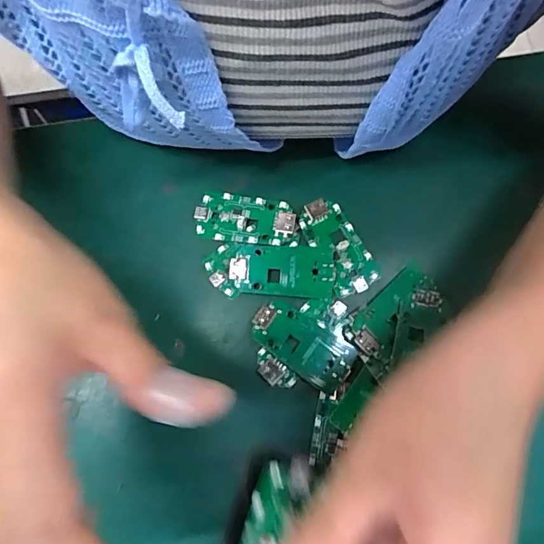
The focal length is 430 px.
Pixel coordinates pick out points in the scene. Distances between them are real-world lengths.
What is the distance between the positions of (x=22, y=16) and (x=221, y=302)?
0.175 meters

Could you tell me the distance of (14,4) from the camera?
0.629 feet

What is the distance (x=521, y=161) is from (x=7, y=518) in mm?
330

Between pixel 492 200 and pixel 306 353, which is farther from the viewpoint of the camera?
pixel 492 200

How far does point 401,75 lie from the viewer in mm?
192

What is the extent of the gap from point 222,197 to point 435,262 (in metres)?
0.142

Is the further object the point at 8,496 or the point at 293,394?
the point at 293,394

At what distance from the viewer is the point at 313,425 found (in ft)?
0.820

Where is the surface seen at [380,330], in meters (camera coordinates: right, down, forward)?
(0.064, 0.034, 0.250)

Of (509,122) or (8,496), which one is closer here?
(8,496)

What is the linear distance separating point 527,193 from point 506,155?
37 mm

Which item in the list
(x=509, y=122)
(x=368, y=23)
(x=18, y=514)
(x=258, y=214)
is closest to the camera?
(x=18, y=514)

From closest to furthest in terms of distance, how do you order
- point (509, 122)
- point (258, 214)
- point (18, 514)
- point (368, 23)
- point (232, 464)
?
point (18, 514)
point (368, 23)
point (232, 464)
point (258, 214)
point (509, 122)

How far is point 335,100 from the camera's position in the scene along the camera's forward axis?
0.220 metres

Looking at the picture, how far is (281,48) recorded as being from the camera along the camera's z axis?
0.190m

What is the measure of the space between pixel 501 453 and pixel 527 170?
0.218m

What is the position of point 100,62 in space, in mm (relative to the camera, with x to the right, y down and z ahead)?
(-80, -98, 199)

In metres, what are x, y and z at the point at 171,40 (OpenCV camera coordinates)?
(-0.043, -0.099, 0.183)

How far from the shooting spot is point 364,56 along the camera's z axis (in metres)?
0.199

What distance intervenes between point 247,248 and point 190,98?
0.096 metres

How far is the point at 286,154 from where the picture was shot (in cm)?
28.9

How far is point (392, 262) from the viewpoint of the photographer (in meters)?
0.270

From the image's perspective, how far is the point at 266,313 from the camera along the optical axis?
0.842 ft
